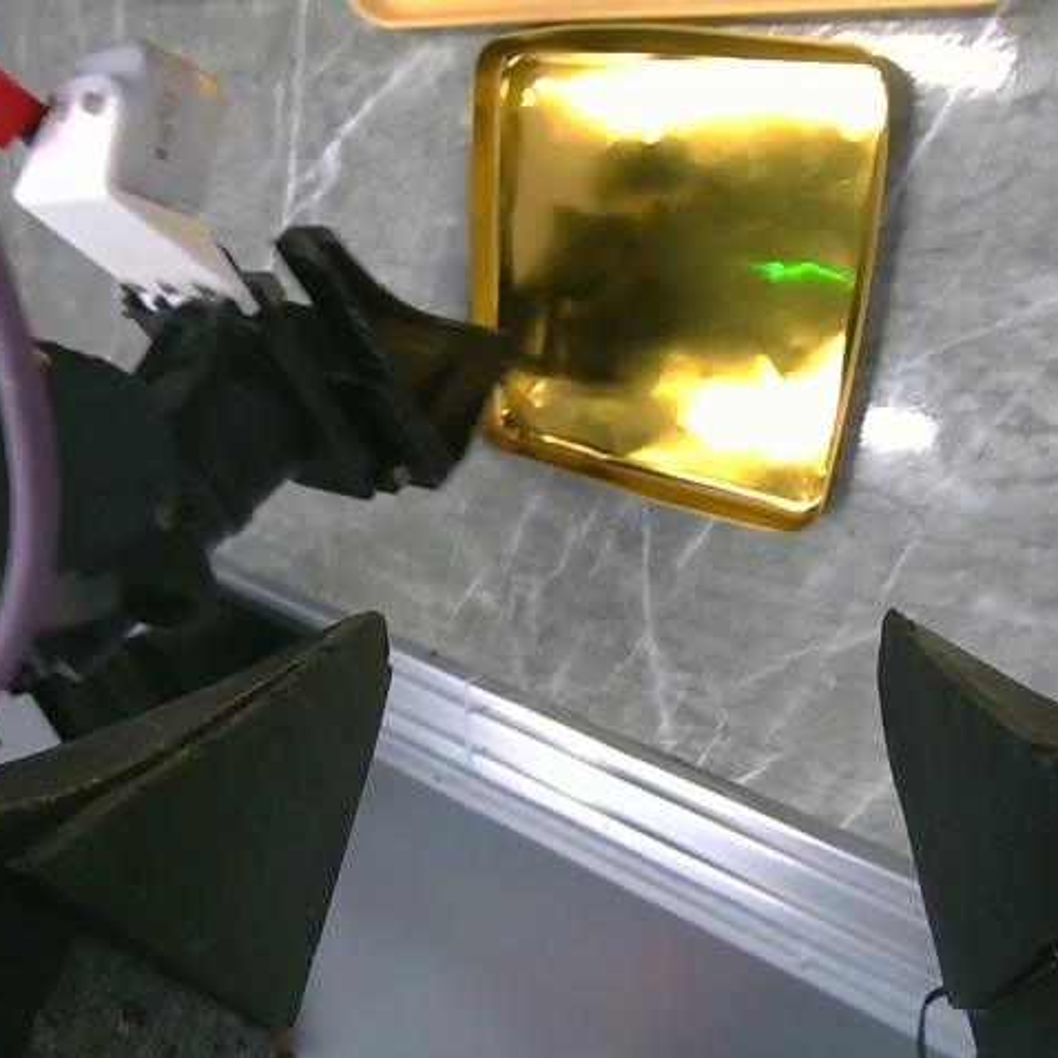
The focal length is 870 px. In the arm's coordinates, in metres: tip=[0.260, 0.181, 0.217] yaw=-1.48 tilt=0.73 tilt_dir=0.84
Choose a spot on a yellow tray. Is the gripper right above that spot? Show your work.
Yellow tray: pixel (678, 189)
Spot straight below the gripper: (946, 402)
Error right in the image ≈ -0.109 m
Error up in the image ≈ 0.072 m
Image right, in the arm's axes = (cos(yaw), sin(yaw)) = (cos(-1.48), sin(-1.48)) = (0.091, -0.996)
Image up, in the arm's axes = (-sin(yaw), cos(yaw)) = (0.996, 0.091)
Move = error right · image right + error up · image up = -0.109 · (0.091, -0.996) + 0.072 · (0.996, 0.091) = (0.062, 0.115) m
Goal = tip + move = (0.260, 0.181) + (0.062, 0.115) = (0.322, 0.296) m
Length of the move = √(0.062² + 0.115²) = 0.131 m
Lined up (within 0.02 m)? 0.131 ≥ 0.02, so no
